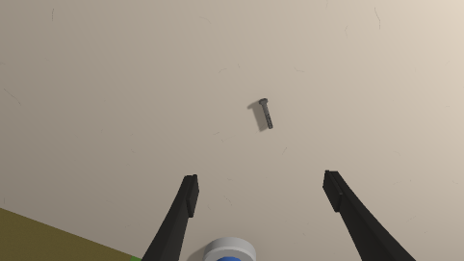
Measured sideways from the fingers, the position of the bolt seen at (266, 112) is 0.02 m right.
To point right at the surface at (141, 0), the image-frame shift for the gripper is up.
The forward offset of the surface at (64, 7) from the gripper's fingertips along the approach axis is 0.15 m.
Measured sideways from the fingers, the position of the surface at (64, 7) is 0.18 m left.
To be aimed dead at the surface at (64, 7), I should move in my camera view up.
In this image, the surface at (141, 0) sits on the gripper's left.
